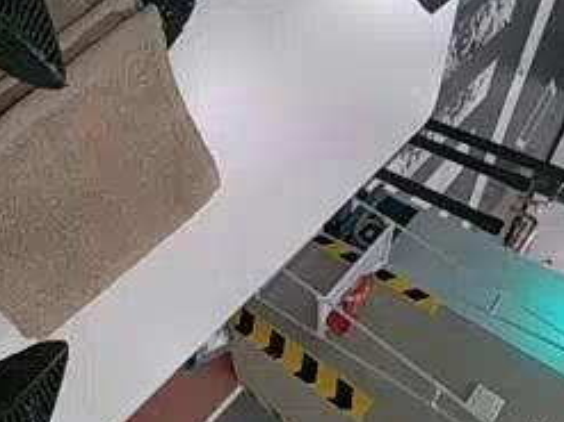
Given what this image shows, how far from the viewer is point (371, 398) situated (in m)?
2.103

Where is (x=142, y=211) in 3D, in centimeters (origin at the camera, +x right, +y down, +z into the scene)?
(-10.7, 0.0, 37.8)

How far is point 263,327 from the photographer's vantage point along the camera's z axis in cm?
235.3

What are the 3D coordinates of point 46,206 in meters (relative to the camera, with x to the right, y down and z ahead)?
(-0.154, -0.003, 0.318)

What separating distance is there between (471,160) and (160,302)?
2.177m

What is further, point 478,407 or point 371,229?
point 371,229

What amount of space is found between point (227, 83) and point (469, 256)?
97.82 inches

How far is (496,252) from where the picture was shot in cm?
269.8

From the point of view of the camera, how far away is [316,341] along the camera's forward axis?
2.273 m

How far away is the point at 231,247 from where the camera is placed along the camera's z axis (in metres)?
0.576

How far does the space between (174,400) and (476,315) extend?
1.554 meters

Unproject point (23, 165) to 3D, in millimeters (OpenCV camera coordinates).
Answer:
(-158, -28, 296)

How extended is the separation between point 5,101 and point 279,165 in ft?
1.120

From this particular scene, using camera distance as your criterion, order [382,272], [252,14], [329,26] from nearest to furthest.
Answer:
[252,14] < [329,26] < [382,272]

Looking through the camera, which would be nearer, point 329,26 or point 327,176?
point 329,26

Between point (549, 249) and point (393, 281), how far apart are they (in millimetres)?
8306

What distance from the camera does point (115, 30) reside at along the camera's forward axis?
301 mm

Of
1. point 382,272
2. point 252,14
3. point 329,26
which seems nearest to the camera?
point 252,14

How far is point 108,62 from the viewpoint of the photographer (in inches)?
12.00

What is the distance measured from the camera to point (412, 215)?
2.892 m

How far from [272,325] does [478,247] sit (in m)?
1.214

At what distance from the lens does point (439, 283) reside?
8.227 feet

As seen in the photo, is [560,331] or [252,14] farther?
[560,331]
